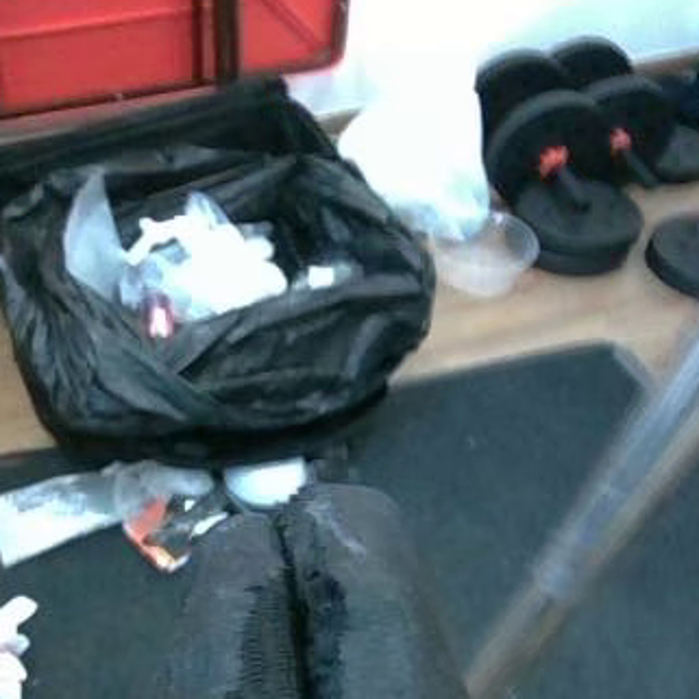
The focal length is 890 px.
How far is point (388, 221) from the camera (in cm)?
103.5
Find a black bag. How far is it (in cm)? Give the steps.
Pixel: (262, 379)
Edge pixels: (12, 333), (409, 233)
Apparent size = √((409 − 12)² + (333 − 233)²) = 409 px
Physical size ≈ 46.2 cm
Distance from the camera = focal length × physical size ÷ apparent size = 890 × 46.2 ÷ 409 = 100.5 cm
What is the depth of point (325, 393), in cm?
98.9
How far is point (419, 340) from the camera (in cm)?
102.4
